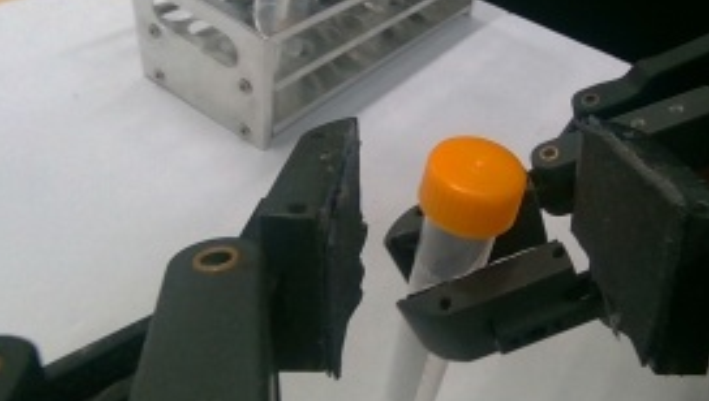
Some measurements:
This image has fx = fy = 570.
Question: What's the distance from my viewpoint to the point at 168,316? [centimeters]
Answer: ~6.6 cm

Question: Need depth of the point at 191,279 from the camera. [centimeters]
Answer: ~7.2 cm

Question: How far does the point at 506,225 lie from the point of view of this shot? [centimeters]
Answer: ~11.7 cm

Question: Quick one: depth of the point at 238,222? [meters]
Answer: ~0.284 m

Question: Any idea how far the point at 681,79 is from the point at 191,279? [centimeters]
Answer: ~14.2 cm

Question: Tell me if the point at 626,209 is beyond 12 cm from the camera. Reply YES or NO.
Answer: NO

